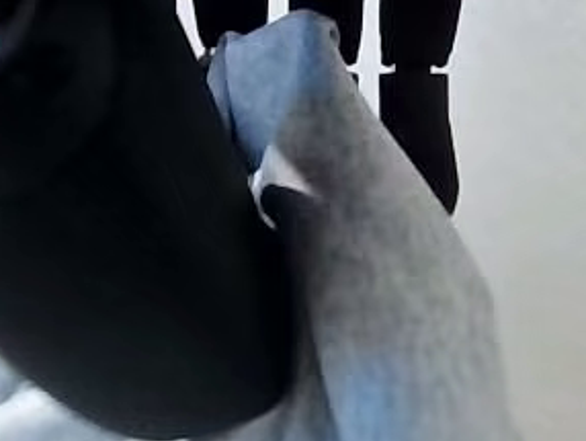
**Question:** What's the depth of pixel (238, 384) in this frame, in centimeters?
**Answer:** Roughly 8.5cm from the viewpoint.

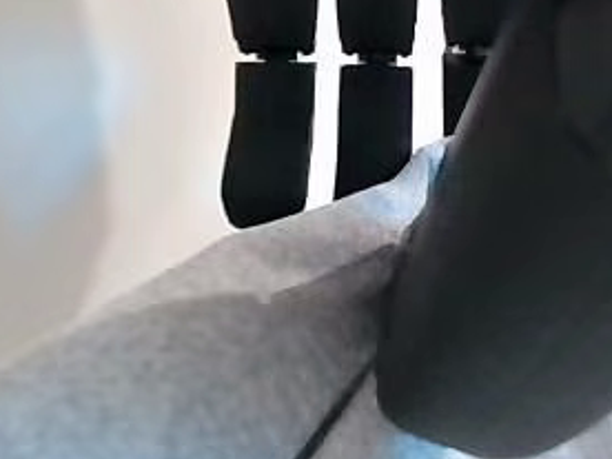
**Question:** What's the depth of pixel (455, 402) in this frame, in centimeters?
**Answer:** Roughly 7.5cm from the viewpoint.

